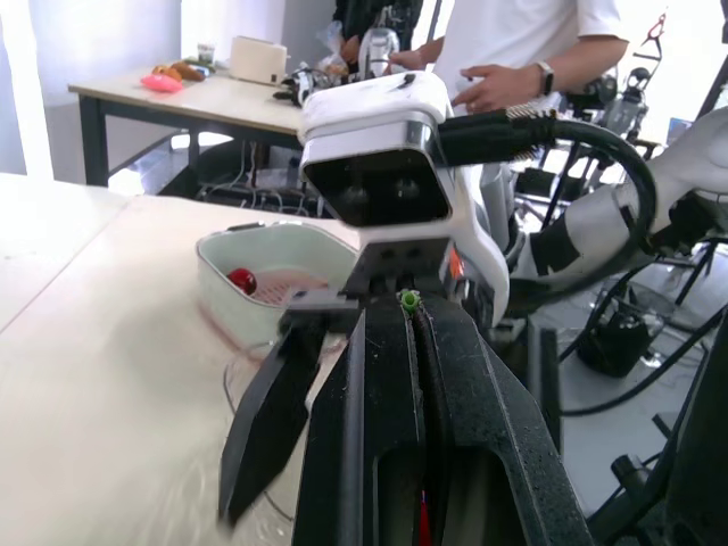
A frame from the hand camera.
The camera sees point (116, 319) at a depth of 16.5 inches.
The direct distance between point (507, 188) and point (116, 319) works out to 14.6 inches.
Looking at point (82, 388) and point (431, 143), the one further back is point (82, 388).
Comparing point (507, 188) and point (472, 396), the smaller distance from the camera belongs to point (472, 396).
In this image, the depth of point (534, 137) is roughly 5.3 inches.
Point (137, 406) appears at a camera distance of 13.3 inches.
